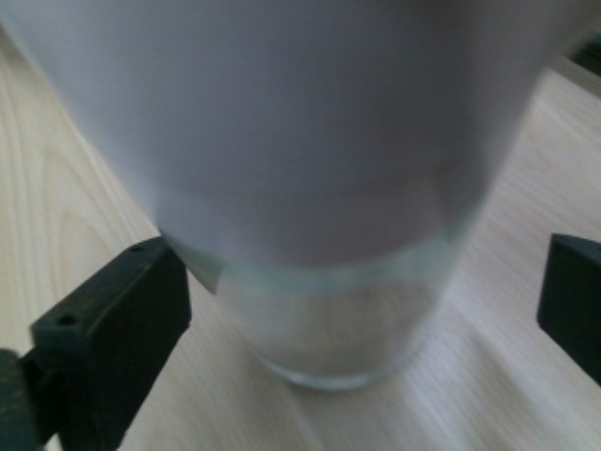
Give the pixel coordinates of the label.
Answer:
(305,160)

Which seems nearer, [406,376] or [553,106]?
[406,376]

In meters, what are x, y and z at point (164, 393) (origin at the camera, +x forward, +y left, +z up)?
(0.129, 0.042, -0.052)

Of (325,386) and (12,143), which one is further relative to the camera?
(12,143)

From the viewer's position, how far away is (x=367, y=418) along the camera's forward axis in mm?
119

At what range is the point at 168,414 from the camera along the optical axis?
0.412 feet

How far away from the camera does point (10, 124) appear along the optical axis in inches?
8.28

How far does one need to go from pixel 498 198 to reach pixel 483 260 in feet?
0.10

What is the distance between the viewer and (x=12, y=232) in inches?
6.80

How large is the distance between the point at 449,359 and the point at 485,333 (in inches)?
0.61

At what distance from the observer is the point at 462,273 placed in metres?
0.14

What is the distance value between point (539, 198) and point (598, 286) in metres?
0.09

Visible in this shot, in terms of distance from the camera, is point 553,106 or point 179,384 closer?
point 179,384

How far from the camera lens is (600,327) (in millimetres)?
72

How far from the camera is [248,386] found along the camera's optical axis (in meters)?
0.13

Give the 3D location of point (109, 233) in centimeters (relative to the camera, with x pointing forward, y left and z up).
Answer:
(16.7, 7.6, -0.3)

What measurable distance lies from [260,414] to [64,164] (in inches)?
5.65

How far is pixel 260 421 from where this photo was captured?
122 mm
